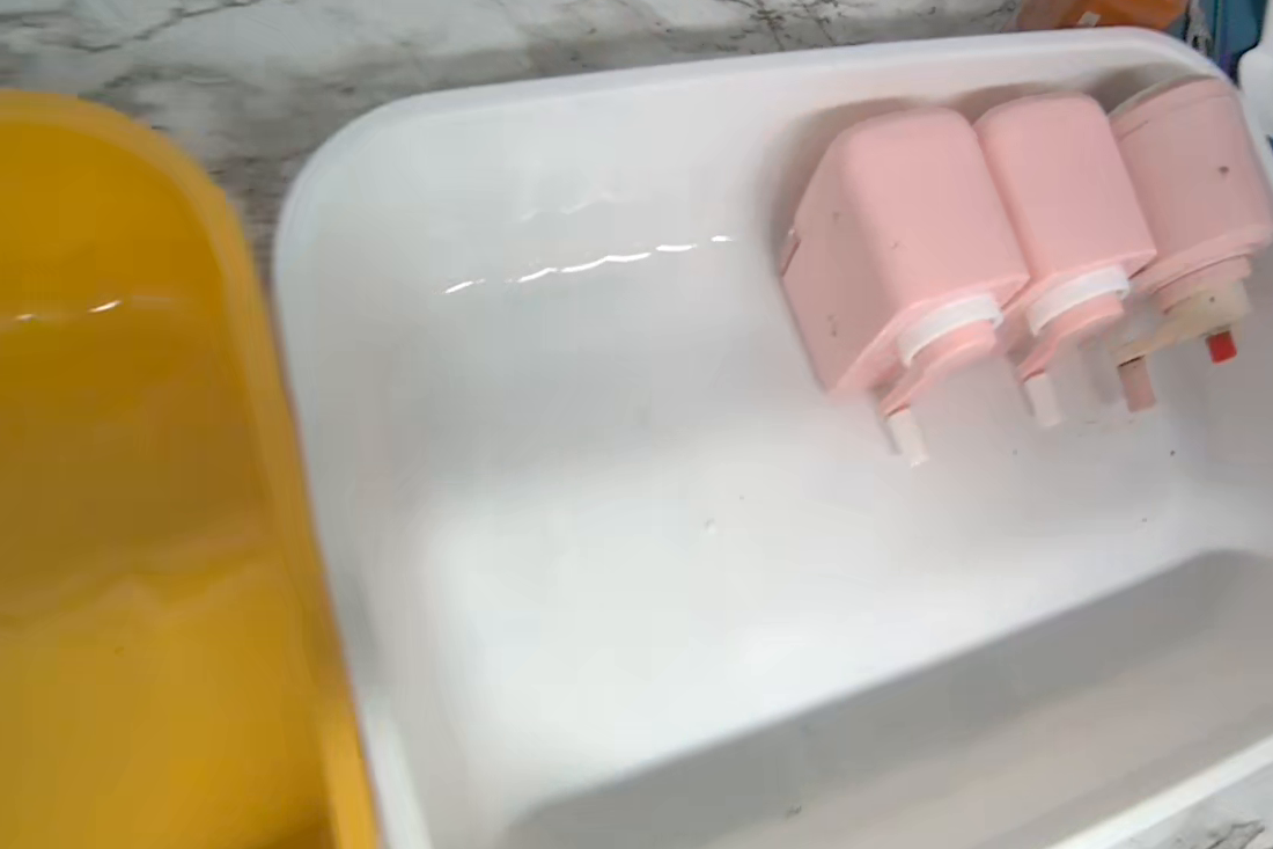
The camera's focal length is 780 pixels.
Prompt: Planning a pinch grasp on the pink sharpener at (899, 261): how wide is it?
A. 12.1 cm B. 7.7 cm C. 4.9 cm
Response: B. 7.7 cm

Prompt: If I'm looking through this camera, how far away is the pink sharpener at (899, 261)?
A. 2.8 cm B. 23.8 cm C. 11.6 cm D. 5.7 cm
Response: B. 23.8 cm

